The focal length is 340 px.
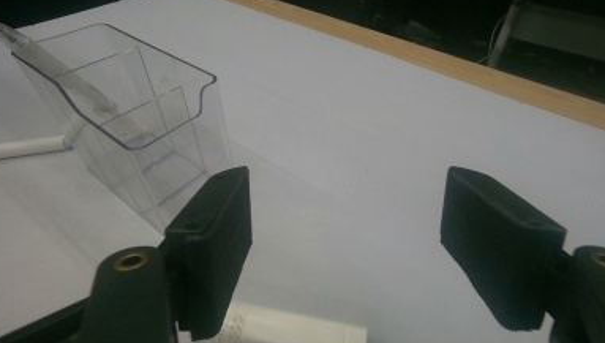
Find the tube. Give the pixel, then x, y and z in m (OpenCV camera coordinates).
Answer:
(293, 332), at (-0.005, 0.081, 0.172)

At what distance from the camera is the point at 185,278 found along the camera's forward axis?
0.068 metres

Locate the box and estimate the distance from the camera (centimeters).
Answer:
(138, 128), 21.6 centimeters

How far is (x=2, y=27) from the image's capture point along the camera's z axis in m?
0.176

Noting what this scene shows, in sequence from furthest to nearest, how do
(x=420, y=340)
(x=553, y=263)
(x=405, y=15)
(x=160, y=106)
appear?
1. (x=405, y=15)
2. (x=160, y=106)
3. (x=420, y=340)
4. (x=553, y=263)

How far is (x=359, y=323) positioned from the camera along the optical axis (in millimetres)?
197

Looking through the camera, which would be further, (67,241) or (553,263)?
(67,241)

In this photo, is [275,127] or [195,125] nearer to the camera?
[195,125]

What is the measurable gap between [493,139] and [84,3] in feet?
2.503

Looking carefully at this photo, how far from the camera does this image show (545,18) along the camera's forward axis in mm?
1394

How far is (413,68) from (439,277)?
0.278 meters

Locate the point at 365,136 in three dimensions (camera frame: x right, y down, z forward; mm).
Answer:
(59, -32, 319)

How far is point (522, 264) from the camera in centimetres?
6.7

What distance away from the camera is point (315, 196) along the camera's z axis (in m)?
0.266

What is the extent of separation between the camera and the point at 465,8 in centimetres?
179.3

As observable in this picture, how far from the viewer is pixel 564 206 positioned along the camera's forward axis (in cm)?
25.9

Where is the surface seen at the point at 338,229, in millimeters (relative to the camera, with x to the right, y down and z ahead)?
(26, 42, 244)

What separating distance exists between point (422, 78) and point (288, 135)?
18.7cm

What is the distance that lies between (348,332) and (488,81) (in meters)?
0.381
